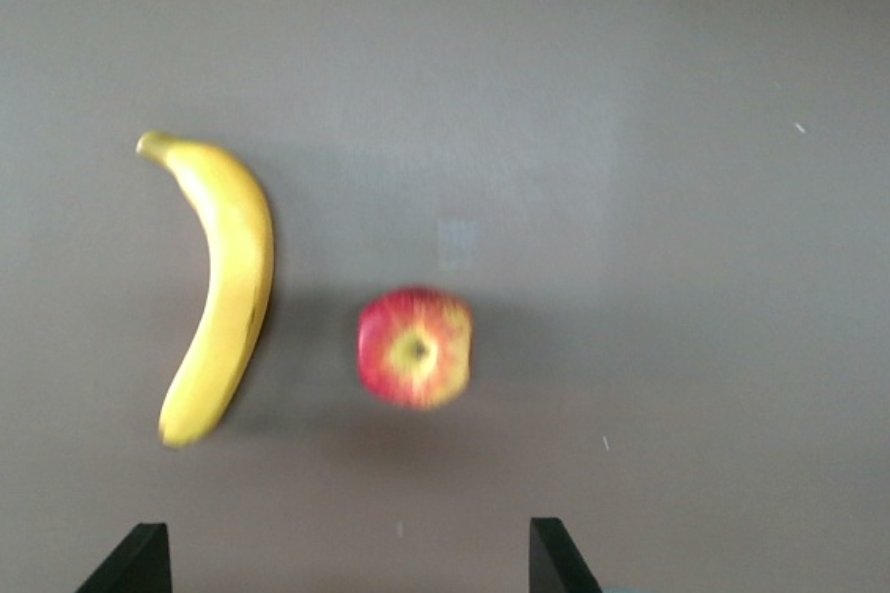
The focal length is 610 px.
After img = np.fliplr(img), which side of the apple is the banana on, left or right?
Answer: right
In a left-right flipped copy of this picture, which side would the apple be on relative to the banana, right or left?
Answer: left
